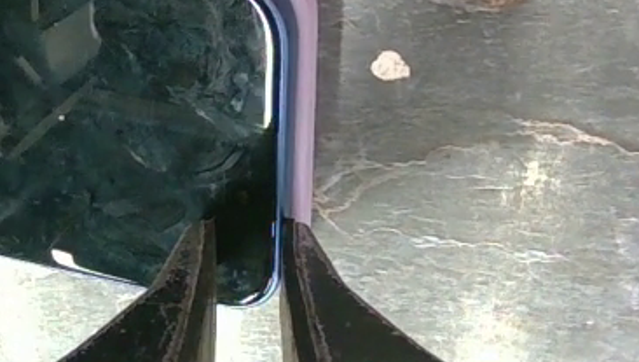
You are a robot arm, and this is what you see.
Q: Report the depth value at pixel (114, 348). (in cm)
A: It's about 8.4 cm away.
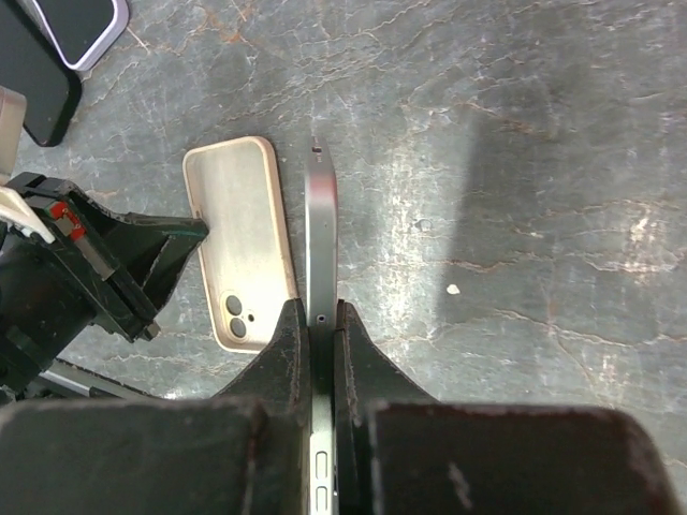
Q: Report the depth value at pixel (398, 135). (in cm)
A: It's about 26.9 cm away.
